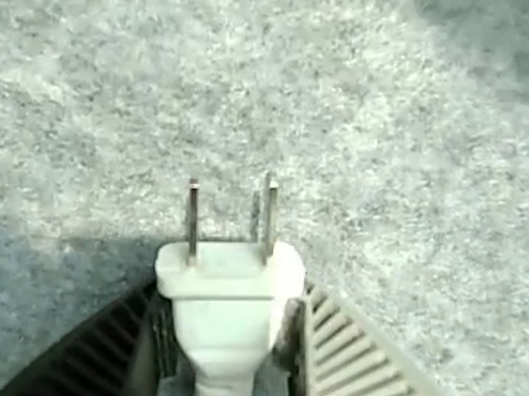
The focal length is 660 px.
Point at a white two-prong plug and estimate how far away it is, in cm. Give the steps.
Location: (228, 288)
Edges: (175, 324), (302, 291)
Size in pixels = sqrt((302 - 175)^2 + (324 - 291)^2) = 131 px
Real size: about 2.3 cm
Depth = focal length * real size / size in pixels = 660 * 2.3 / 131 = 11.6 cm
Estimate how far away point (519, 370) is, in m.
0.136
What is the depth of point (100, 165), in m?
0.120
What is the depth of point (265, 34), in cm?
11.3
